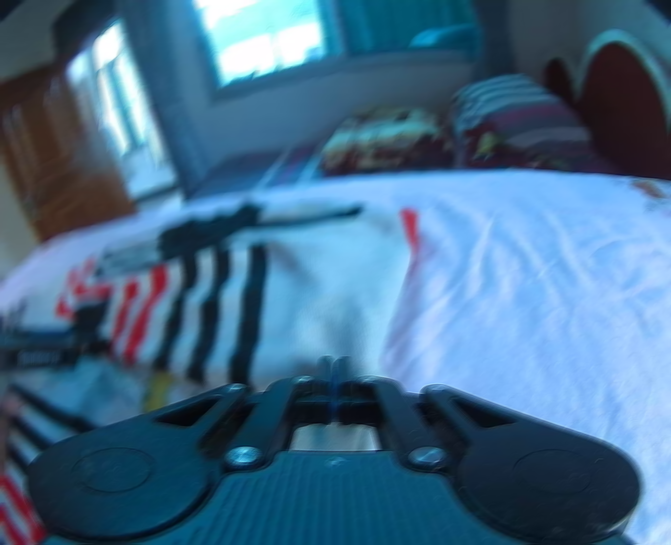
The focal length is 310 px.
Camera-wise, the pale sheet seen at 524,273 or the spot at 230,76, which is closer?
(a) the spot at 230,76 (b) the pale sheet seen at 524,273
(b) the pale sheet seen at 524,273
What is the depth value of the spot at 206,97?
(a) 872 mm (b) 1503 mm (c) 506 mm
(b) 1503 mm
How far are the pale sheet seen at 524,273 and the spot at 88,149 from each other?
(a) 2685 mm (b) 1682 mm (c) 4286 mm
(a) 2685 mm
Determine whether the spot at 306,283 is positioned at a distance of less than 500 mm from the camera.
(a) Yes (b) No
(a) Yes
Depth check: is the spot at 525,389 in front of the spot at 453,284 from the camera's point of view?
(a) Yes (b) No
(a) Yes
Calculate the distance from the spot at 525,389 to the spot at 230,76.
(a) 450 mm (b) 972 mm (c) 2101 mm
(c) 2101 mm
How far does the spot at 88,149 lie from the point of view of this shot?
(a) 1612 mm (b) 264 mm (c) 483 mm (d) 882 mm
(a) 1612 mm
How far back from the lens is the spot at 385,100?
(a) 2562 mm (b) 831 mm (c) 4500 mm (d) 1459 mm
(d) 1459 mm
